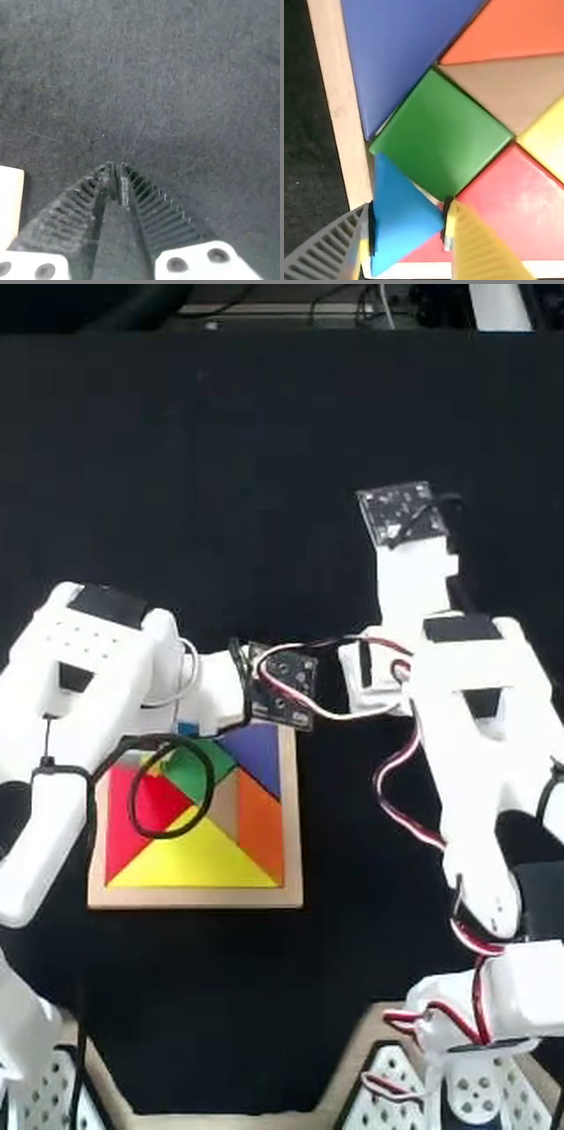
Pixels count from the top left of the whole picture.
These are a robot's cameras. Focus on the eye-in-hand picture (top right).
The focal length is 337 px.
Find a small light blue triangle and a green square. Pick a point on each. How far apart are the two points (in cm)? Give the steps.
Small light blue triangle: pixel (397, 224), depth ≈ 11.5 cm
Green square: pixel (442, 133), depth ≈ 11.4 cm
Gap in the image plane ≈ 3.4 cm
Depth gap = 11.5 − 11.4 = 0.1 cm
Straight-line distance = √(gap in the image plane² + depth gap²) = √(3.4² + 0.1²) = 3.4 cm
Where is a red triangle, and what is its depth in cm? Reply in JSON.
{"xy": [520, 205], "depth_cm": 12.3}
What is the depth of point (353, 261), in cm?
10.2
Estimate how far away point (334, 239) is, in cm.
10.2
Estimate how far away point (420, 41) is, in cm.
10.3
